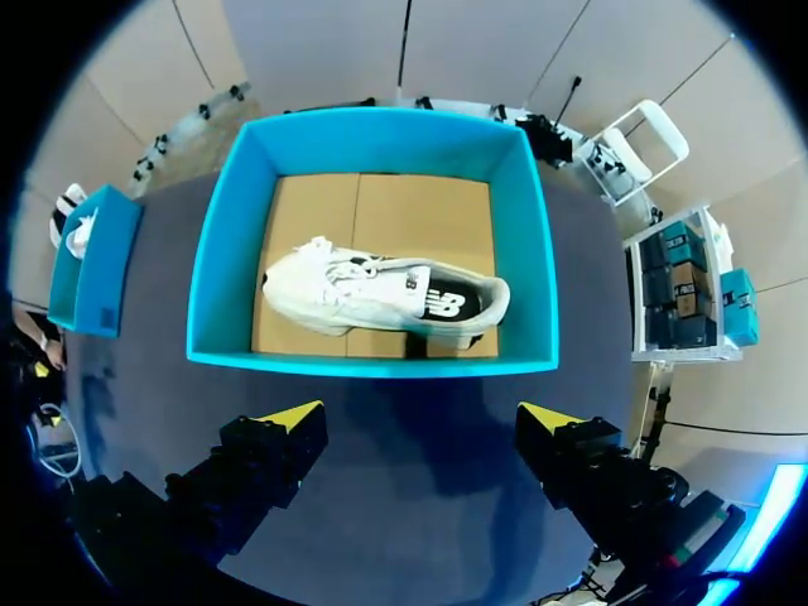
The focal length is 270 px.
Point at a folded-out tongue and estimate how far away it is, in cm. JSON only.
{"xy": [402, 287], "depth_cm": 25.8}
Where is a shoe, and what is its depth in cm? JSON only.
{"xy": [330, 289], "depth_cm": 26.4}
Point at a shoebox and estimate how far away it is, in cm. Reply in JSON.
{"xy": [374, 148], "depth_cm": 32.0}
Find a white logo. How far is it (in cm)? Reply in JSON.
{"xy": [447, 303], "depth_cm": 32.0}
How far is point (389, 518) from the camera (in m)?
0.31
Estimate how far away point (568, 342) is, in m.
0.39
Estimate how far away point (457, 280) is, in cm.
30.3
